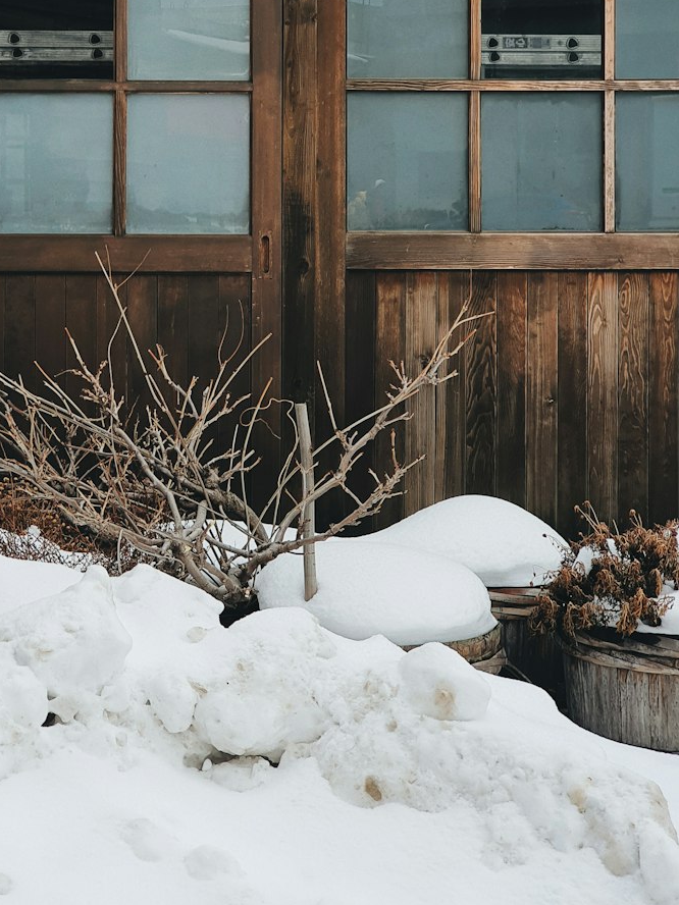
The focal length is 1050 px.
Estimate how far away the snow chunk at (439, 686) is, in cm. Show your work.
Edge pixels: (401, 684), (489, 684)
Real size ≈ 18.9 cm
Size in pixels = 489 − 401 = 88 px
Depth = focal length × real size ÷ size in pixels = 1050 × 18.9 ÷ 88 = 225.5 cm
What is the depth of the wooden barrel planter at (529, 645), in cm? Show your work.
Edge pixels: (535, 589), (559, 708)
Real size ≈ 37.7 cm
Size in pixels = √((559 − 535)² + (708 − 589)²) = 121 px
Depth = focal length × real size ÷ size in pixels = 1050 × 37.7 ÷ 121 = 327.1 cm
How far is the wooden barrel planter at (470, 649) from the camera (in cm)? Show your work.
Edge pixels: (443, 643), (499, 623)
Real size ≈ 16.2 cm
Size in pixels = √((499 − 443)² + (643 − 623)²) = 59 px
Depth = focal length × real size ÷ size in pixels = 1050 × 16.2 ÷ 59 = 288.3 cm
